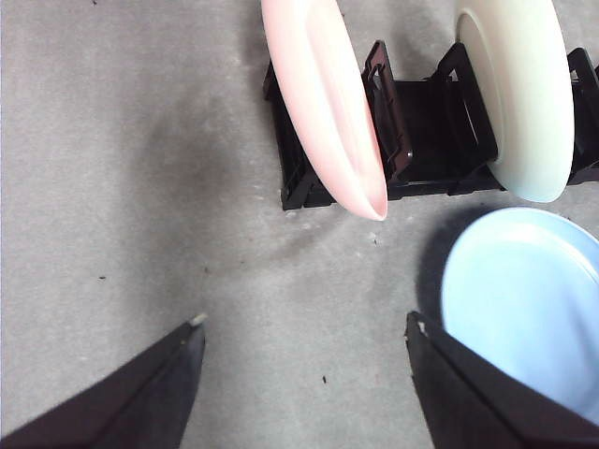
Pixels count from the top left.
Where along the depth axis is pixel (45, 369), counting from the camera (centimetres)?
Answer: 28.6 centimetres.
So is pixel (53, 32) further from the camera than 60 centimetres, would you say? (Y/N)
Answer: N.
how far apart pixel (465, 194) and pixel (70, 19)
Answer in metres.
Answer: 0.389 metres.
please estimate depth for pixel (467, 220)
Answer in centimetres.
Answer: 40.6 centimetres.
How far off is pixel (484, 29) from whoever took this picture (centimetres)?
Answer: 28.5 centimetres.
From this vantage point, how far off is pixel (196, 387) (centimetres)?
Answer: 11.4 centimetres.
